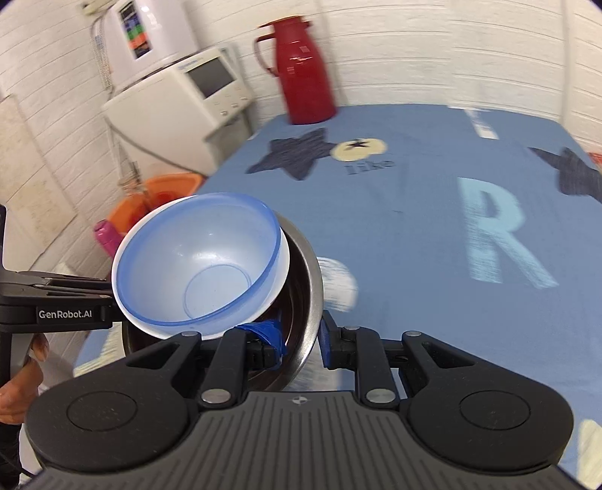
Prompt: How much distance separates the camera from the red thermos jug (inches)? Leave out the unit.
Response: 24.0

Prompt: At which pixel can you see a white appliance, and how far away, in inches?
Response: (177, 109), 25.5 inches

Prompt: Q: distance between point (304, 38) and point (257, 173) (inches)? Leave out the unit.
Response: 15.0

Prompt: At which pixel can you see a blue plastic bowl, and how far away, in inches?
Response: (199, 264), 6.4 inches

